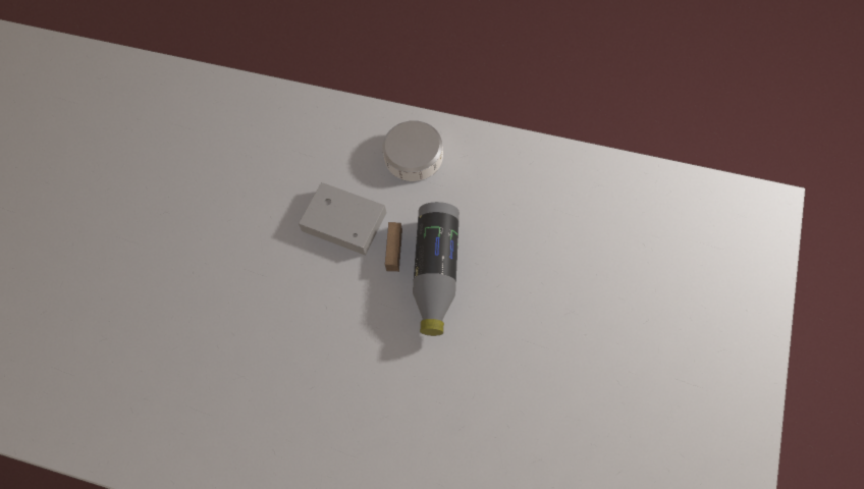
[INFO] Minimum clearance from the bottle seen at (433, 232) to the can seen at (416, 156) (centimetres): 6 cm
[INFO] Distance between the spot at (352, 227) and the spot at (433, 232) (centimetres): 12 cm
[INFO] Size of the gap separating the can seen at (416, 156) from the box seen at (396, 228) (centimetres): 7 cm
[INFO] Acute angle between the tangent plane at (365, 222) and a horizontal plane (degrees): 0 deg
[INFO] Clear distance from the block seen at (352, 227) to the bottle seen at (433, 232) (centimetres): 5 cm
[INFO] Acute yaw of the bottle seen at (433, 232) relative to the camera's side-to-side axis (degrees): 87 deg
